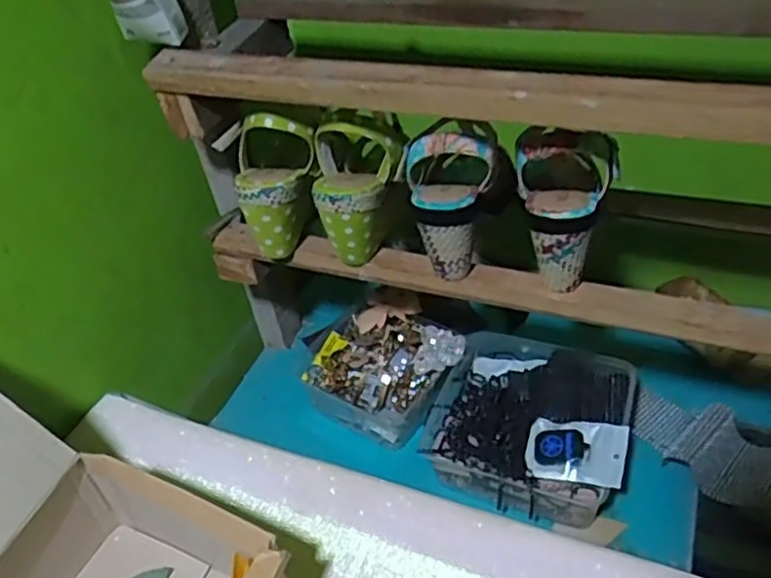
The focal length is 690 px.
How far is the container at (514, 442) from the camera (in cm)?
76.2
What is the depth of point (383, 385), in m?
0.80
